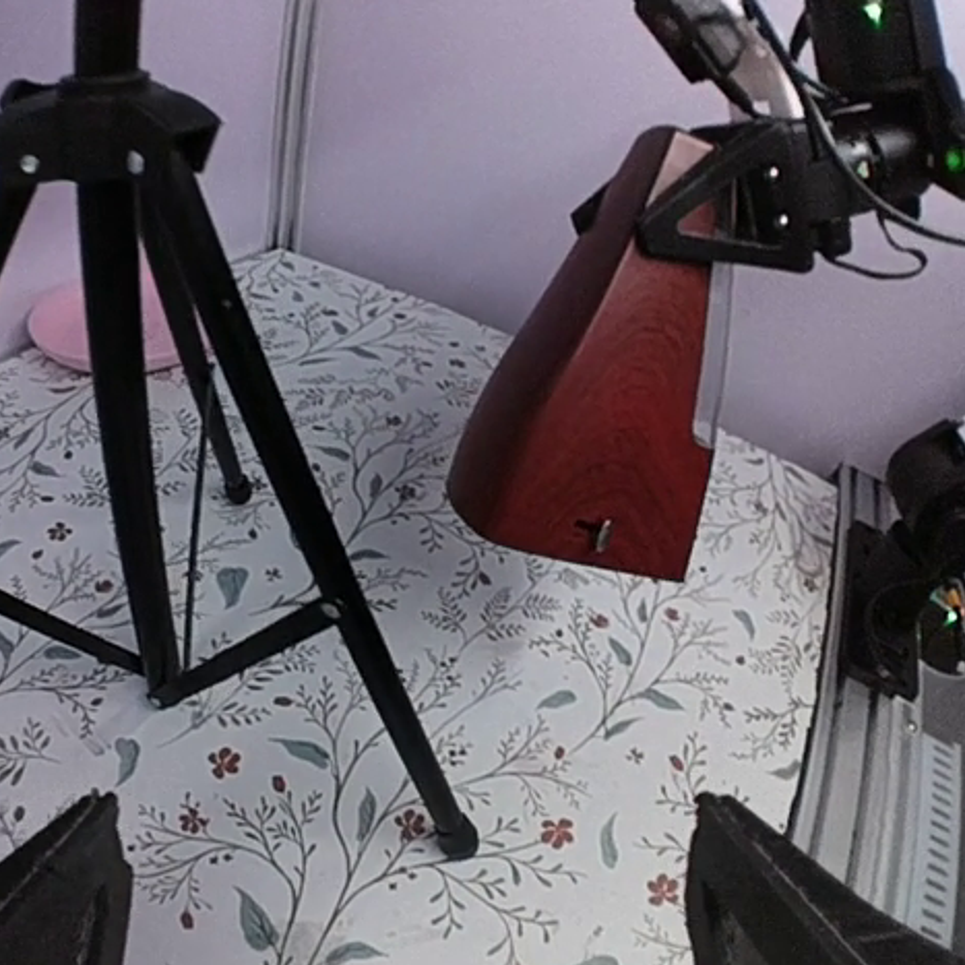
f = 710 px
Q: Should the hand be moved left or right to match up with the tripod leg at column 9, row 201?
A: left
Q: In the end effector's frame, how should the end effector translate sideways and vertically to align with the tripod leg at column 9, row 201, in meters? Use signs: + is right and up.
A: (-0.111, 0.088)
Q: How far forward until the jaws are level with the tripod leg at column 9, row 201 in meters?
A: 0.120
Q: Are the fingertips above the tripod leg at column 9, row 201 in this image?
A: no
